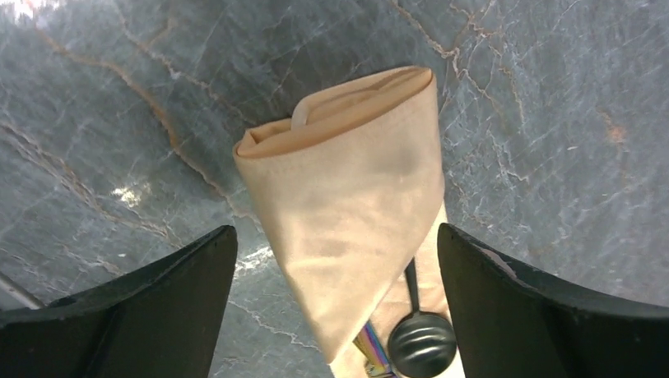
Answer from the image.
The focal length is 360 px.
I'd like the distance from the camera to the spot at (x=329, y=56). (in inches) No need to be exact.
approx. 6 inches

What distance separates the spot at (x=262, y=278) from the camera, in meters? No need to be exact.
approx. 0.19 meters

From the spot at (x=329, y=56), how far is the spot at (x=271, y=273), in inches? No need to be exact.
approx. 5 inches

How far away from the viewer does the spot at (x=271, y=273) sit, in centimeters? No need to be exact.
approx. 20 centimeters

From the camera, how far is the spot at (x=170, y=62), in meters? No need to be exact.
approx. 0.13 meters

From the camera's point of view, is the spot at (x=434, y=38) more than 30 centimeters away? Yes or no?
no

